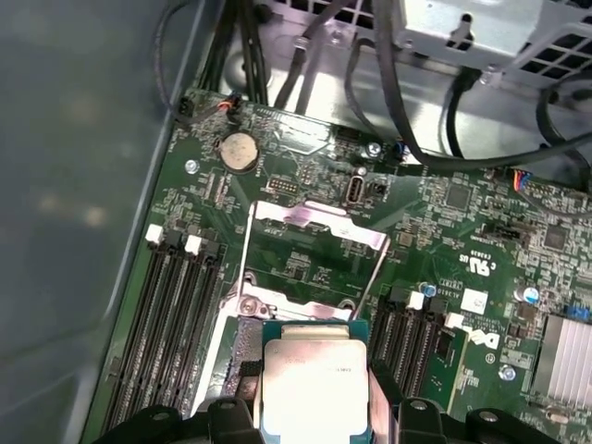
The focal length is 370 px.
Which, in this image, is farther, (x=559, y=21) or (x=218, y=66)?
(x=218, y=66)

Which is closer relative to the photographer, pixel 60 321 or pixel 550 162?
pixel 60 321

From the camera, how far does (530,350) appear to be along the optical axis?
19.7cm

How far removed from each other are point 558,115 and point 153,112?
9.20 inches

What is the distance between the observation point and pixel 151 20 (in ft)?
0.518

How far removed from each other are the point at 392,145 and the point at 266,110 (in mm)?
73

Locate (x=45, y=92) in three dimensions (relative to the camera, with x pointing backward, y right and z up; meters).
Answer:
(-0.112, -0.076, 0.041)

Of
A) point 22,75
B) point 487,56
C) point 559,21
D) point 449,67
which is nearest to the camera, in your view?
point 22,75

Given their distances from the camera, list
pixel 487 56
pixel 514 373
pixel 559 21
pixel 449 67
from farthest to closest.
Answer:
pixel 449 67 > pixel 514 373 > pixel 559 21 > pixel 487 56

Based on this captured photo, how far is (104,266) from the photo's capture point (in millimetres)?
176

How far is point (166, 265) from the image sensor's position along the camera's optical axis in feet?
0.650

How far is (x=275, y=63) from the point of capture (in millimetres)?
224

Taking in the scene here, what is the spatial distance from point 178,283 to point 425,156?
14.5 cm

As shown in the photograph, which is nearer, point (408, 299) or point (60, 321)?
point (60, 321)

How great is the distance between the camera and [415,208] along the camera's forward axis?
0.202m

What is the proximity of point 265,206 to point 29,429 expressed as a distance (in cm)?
14.3

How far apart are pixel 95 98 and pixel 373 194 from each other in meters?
0.137

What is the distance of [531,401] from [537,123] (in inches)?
5.89

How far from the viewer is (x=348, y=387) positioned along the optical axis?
14.8 cm

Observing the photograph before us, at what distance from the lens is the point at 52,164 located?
4.79 inches

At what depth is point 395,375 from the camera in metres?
0.193

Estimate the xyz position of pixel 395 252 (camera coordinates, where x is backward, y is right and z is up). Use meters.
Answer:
(-0.200, 0.055, -0.015)

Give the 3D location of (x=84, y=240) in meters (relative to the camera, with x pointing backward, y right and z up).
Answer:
(-0.153, -0.088, -0.006)
